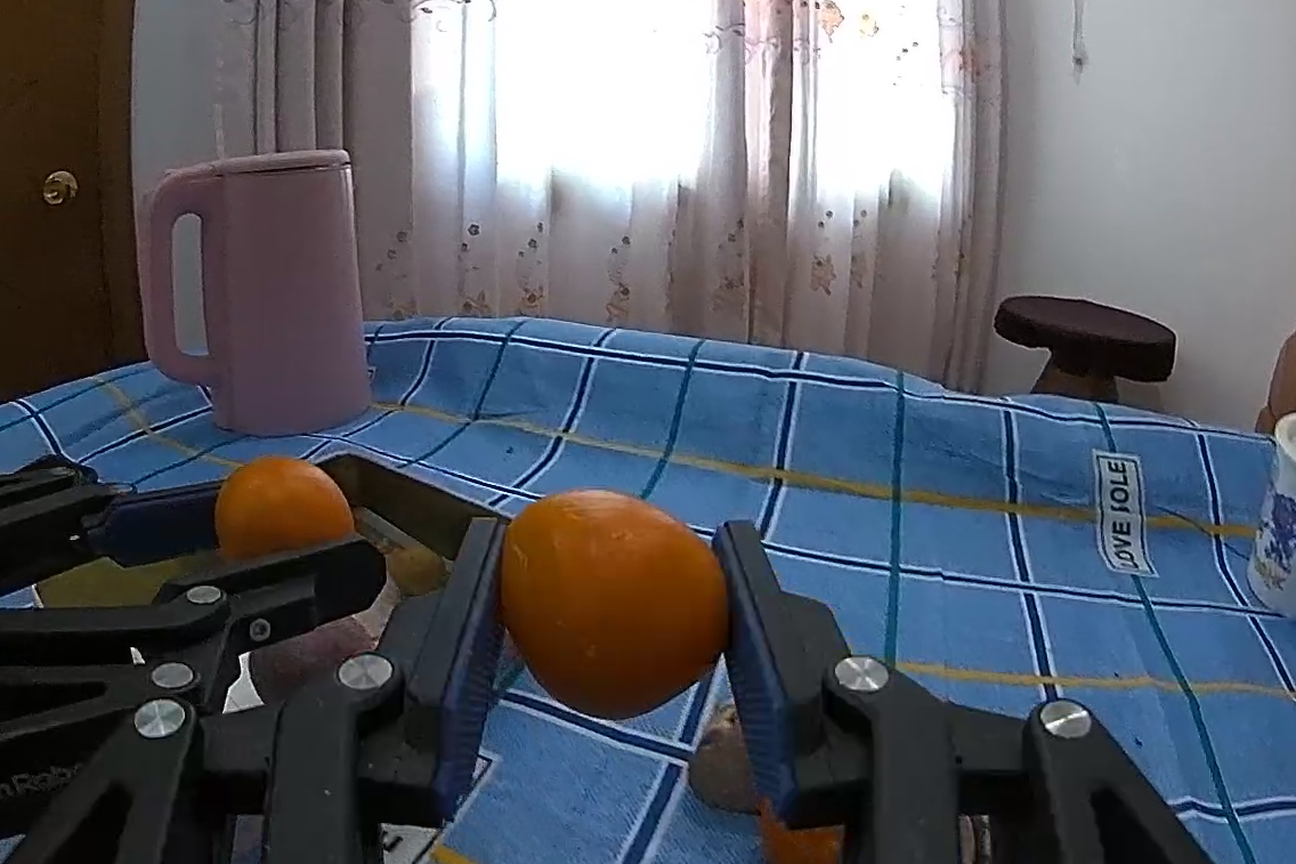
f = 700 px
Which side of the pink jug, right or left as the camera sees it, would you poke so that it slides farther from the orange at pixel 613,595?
Right.
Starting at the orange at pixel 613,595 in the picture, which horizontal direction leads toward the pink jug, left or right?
Left.
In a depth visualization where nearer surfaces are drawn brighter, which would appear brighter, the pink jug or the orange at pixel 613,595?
The orange.
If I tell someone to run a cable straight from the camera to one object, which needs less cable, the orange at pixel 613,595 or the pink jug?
The orange.
